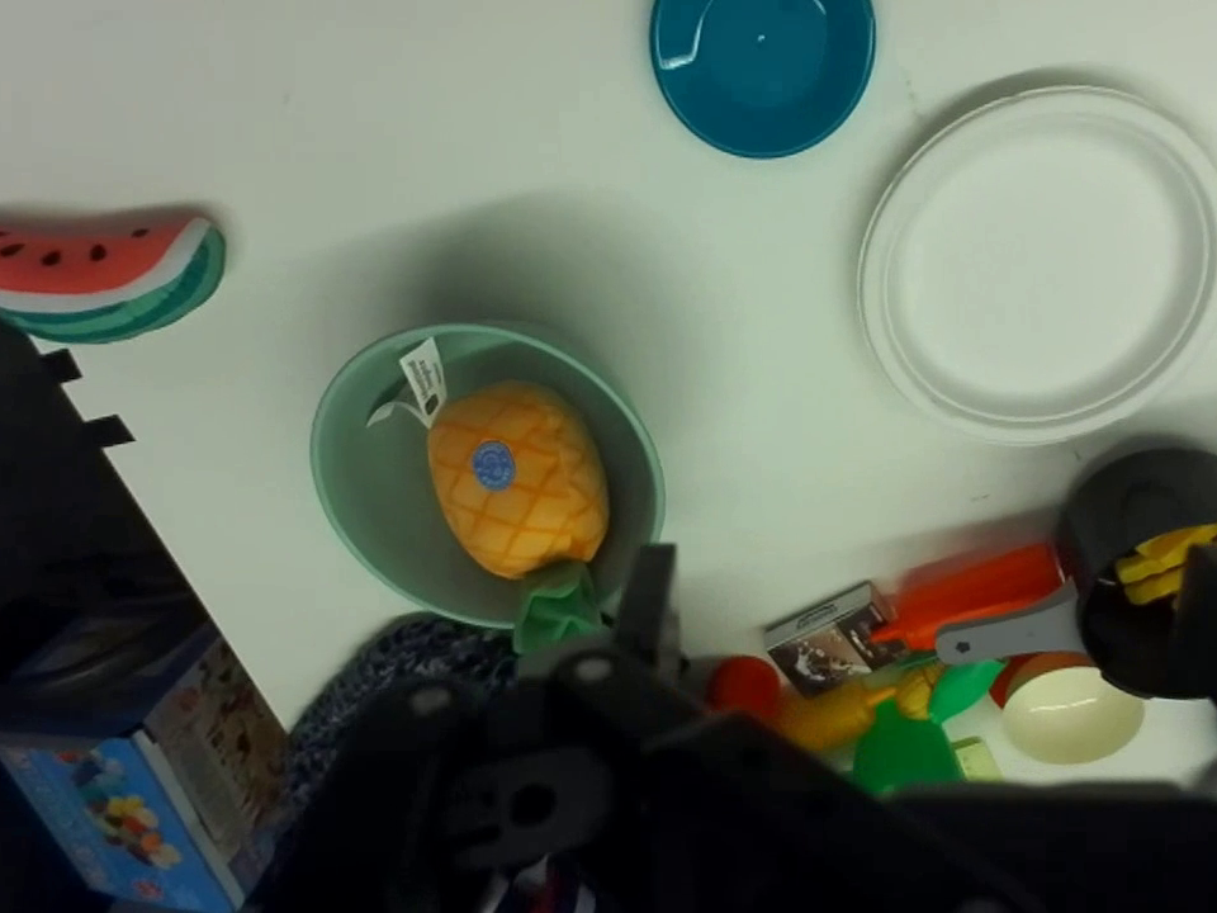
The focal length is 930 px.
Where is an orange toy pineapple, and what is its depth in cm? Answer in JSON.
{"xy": [519, 490], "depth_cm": 43.8}
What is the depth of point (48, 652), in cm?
99.4
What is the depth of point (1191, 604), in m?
0.16
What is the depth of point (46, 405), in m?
1.46
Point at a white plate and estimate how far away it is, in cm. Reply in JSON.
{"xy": [1047, 265], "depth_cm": 45.6}
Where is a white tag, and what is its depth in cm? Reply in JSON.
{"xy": [424, 375], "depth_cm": 44.3}
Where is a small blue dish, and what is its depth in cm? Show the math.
Location: (765, 75)
Opposite edges: (656, 79), (869, 79)
Apparent size = 869 - 656 = 213 px
Real size ≈ 9.5 cm
Depth = focal length × real size / apparent size = 930 × 9.5 / 213 = 41.5 cm
